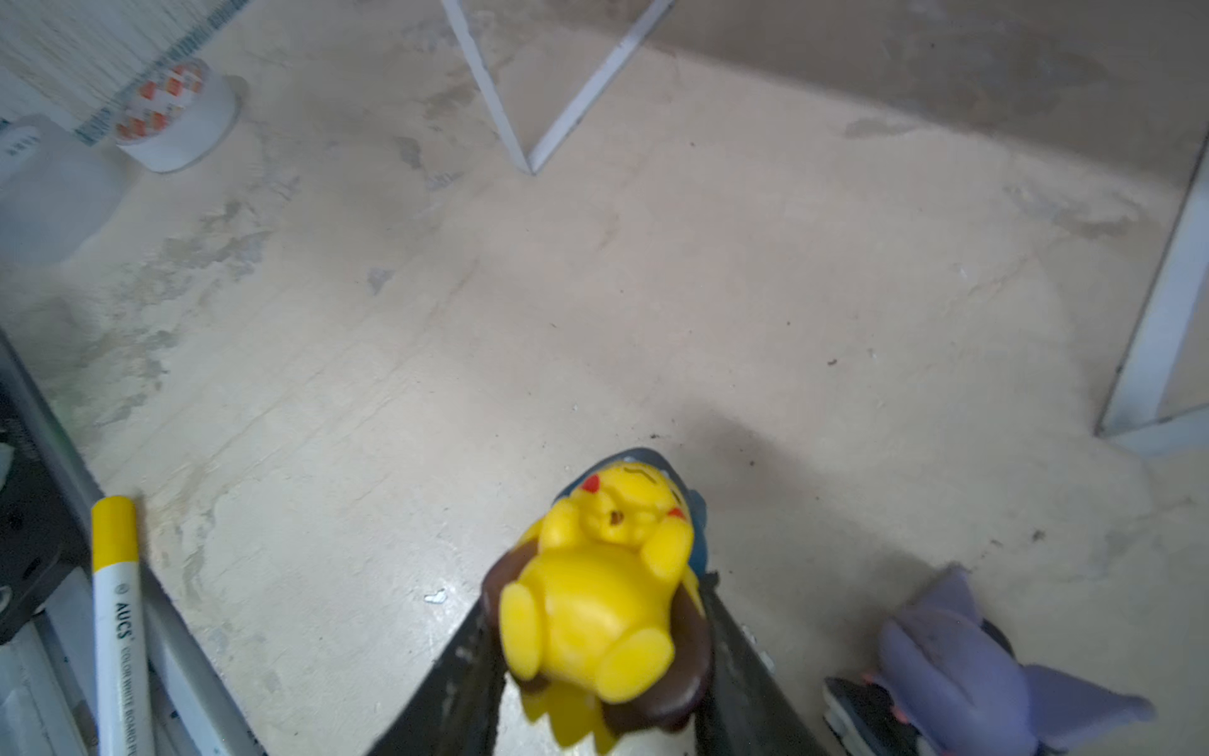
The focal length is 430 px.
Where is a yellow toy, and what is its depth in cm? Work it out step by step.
Position in the image: (585, 607)
Edge pixels: (529, 561), (673, 594)
Size in pixels = sqrt((673 - 529)**2 + (594 - 561)**2) = 148 px
Real size ~ 2.6 cm
Depth = focal length * real size / size in pixels = 430 * 2.6 / 148 = 7.6 cm
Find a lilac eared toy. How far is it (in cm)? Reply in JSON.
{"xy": [951, 699], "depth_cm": 10.8}
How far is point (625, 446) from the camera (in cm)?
18.4
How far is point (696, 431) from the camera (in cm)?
18.0
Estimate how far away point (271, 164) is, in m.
0.314
